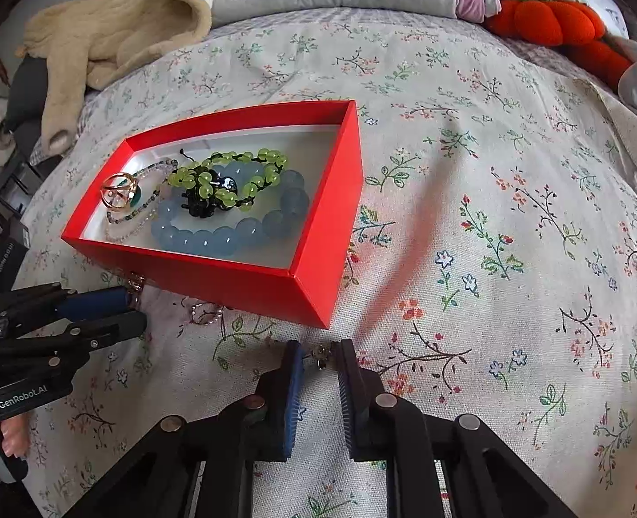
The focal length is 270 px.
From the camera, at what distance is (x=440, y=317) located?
11.7 cm

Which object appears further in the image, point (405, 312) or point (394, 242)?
point (394, 242)

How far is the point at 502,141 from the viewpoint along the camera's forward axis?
168 millimetres

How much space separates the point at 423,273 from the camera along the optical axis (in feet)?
0.419

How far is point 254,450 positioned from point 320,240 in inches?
2.71

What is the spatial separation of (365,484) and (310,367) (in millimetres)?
61

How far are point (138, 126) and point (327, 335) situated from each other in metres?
0.393

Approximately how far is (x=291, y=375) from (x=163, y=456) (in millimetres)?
53

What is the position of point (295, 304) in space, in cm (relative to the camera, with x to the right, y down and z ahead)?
(-0.8, 1.6, 9.7)

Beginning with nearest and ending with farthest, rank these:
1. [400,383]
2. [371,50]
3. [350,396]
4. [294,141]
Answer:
[350,396]
[400,383]
[294,141]
[371,50]

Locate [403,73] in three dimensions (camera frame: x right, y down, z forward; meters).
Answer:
(0.100, -0.225, 0.262)

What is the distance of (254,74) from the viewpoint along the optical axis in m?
0.307

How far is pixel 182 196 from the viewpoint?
0.388 feet

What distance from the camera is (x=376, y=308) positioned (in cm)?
12.4

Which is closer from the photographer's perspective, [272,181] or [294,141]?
[272,181]

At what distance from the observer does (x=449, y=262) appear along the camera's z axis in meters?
0.128

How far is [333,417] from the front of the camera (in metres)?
0.102

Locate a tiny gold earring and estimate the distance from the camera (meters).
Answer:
[322, 357], 0.117 meters
